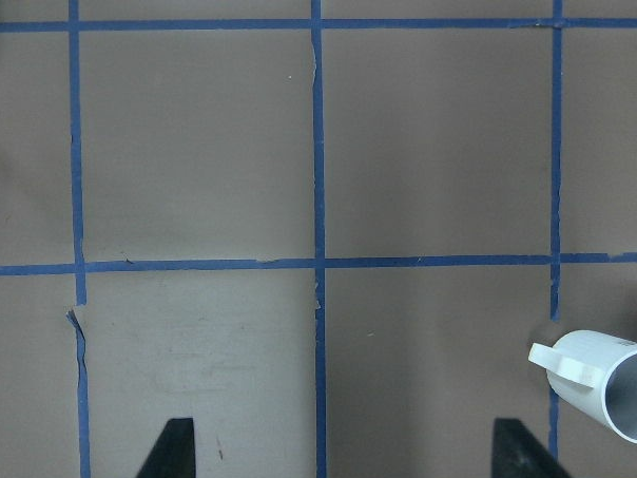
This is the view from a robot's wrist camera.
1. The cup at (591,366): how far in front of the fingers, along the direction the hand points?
Close to 0.25m.
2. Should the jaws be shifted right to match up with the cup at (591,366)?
yes
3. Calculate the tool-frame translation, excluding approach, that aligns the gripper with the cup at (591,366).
The gripper should go 0.23m right and 0.06m down.
